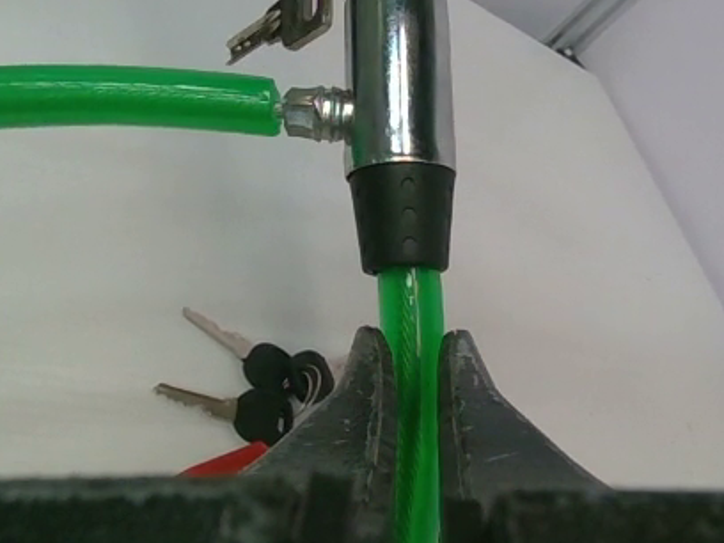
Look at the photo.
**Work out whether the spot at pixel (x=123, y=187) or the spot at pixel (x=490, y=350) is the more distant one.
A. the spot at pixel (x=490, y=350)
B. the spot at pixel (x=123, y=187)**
A.

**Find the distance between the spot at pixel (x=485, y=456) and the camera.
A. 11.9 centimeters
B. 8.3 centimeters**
B.

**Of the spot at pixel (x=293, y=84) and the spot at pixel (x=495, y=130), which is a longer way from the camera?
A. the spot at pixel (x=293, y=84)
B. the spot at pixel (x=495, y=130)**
B.

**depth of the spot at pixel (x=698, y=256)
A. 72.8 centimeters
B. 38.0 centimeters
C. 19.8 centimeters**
A.

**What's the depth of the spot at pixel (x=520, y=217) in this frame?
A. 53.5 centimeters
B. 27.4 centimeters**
A.

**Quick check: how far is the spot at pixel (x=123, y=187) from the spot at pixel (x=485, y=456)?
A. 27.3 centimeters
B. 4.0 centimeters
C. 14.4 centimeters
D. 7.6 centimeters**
A.

